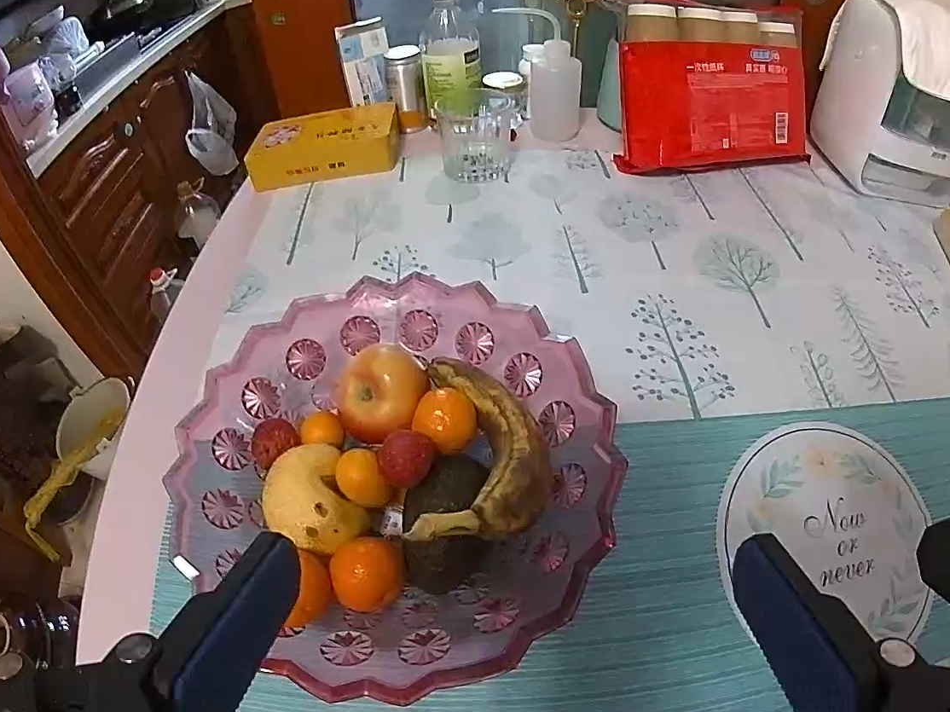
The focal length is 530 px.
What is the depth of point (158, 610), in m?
0.28
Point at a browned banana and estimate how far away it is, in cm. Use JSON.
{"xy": [514, 453], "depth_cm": 28.6}
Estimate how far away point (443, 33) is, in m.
0.51
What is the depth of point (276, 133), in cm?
55.1
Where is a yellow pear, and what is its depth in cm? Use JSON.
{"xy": [309, 495], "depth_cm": 27.0}
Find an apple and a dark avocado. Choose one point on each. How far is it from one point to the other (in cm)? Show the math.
Apple: pixel (382, 393), depth ≈ 31.3 cm
Dark avocado: pixel (443, 564), depth ≈ 27.1 cm
Offset in the image plane ≈ 10.1 cm
Depth offset = 31.3 − 27.1 = 4.2 cm
Straight-line distance = √(offset in the image plane² + depth offset²) = √(10.1² + 4.2²) = 10.9 cm
